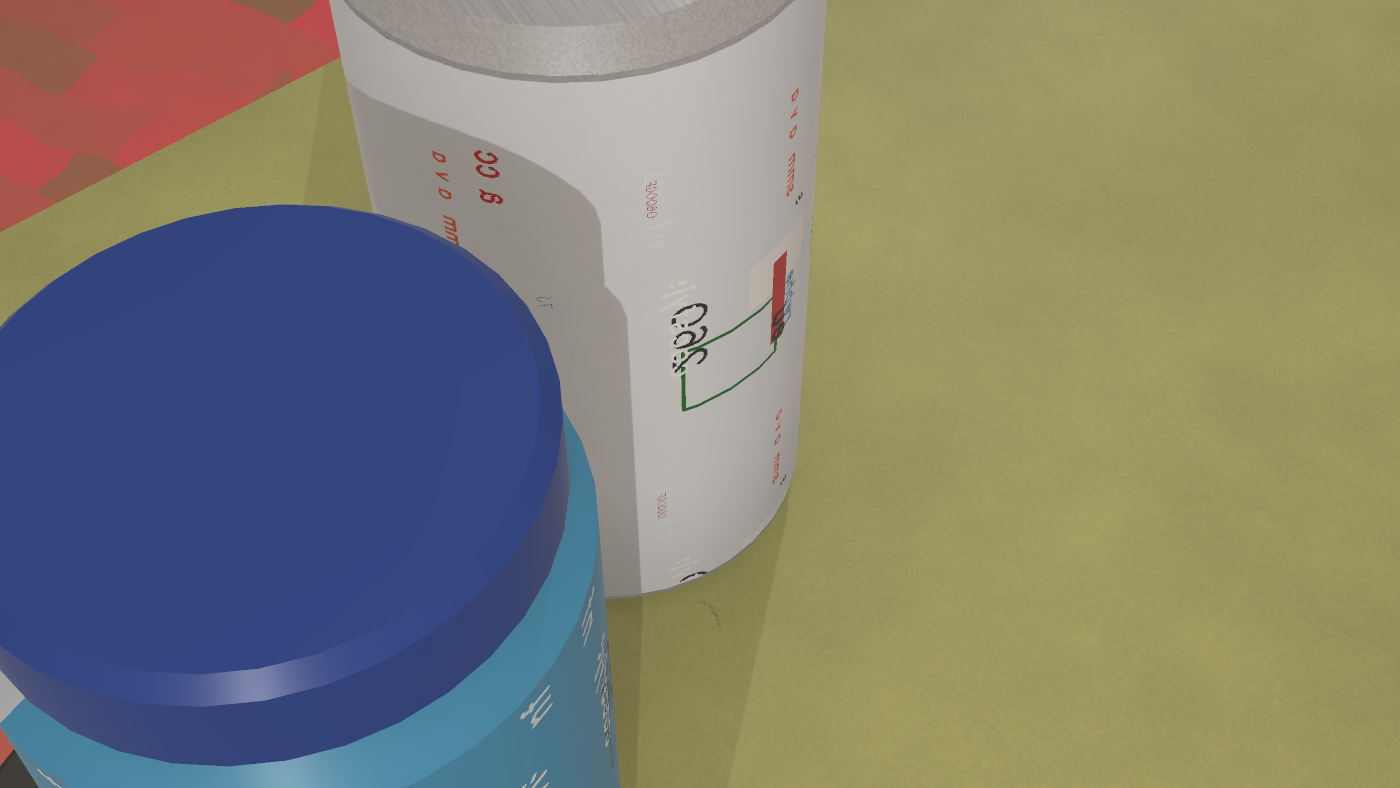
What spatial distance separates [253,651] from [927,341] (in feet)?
0.670

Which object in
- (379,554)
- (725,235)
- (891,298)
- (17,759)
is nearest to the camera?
(379,554)

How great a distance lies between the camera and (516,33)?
209mm

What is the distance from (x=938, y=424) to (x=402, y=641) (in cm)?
18.4

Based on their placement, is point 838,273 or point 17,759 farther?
point 838,273

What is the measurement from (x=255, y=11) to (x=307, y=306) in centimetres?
169.6

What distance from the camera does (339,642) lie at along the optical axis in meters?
0.155

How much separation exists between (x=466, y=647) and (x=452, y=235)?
0.086 m

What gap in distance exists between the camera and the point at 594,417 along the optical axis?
0.851 feet

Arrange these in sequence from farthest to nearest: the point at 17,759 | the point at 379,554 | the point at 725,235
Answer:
the point at 17,759, the point at 725,235, the point at 379,554

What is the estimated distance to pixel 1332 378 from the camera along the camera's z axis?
13.09 inches

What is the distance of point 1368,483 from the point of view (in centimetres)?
31.7

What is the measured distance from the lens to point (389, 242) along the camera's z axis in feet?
0.605

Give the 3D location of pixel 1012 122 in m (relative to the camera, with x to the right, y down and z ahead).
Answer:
(0.066, -0.057, 0.376)

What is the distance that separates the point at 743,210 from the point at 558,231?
26 mm

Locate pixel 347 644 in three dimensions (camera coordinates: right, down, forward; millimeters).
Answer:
(-31, 22, 155)

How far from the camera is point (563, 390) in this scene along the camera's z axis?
255 mm

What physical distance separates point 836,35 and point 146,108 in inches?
56.19

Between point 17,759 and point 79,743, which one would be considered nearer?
point 79,743

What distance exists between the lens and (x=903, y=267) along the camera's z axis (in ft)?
1.149

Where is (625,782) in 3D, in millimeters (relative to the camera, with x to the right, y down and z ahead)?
(-12, 61, 281)

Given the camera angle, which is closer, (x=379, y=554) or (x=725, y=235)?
(x=379, y=554)

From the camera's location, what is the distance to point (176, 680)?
153mm
